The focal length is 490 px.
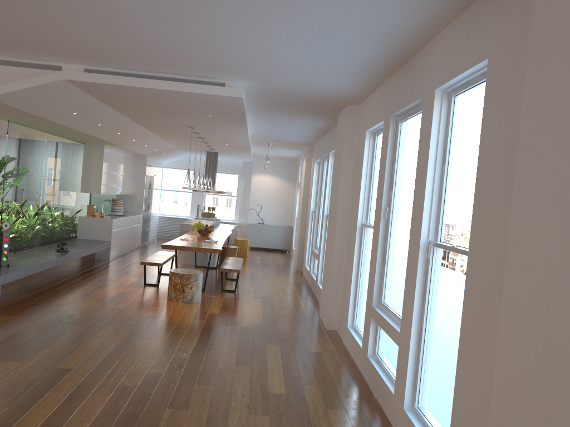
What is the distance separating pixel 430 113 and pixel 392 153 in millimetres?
1036

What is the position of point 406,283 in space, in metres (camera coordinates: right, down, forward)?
(0.85, 0.49, 3.46)

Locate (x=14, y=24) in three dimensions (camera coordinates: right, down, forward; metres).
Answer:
(-2.12, -1.49, 3.88)

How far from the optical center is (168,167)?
14.9 m

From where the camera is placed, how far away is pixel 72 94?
555 centimetres

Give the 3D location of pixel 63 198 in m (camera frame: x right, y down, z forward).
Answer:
(-4.01, -0.28, 8.95)

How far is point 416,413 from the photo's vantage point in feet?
10.5

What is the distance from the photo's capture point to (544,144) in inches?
67.0

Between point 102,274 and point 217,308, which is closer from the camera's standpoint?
point 217,308

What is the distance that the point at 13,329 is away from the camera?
486 cm

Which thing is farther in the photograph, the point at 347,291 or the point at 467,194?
the point at 347,291

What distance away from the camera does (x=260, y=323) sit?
595 centimetres

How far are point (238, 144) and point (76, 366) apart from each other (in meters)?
6.49

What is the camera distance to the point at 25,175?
7409 millimetres

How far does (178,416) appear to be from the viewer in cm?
334

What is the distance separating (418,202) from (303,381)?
1.88 metres

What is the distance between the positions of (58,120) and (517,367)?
6.40m

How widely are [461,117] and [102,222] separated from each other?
8.25 m

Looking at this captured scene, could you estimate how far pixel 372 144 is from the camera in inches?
208

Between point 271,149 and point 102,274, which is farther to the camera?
point 271,149

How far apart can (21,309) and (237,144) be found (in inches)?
213

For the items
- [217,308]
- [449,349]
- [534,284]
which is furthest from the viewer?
[217,308]

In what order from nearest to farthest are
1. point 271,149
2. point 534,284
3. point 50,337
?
point 534,284 < point 50,337 < point 271,149
